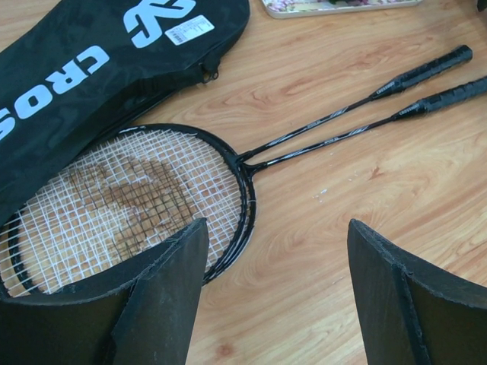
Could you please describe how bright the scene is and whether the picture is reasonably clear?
Well lit and reasonably clear

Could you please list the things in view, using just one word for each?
Rackets, bag, tray, table, gripper

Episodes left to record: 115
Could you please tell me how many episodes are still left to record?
There are 115 episodes left to record.

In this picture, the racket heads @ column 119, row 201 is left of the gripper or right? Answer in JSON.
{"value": "left"}

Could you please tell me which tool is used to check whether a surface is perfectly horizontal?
A spirit level

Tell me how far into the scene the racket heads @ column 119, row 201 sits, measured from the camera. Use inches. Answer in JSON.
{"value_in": 13.4}

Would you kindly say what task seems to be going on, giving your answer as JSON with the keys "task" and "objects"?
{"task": "handling rackets, possibly to pack them into a bag", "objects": ["rackets", "black bag"]}

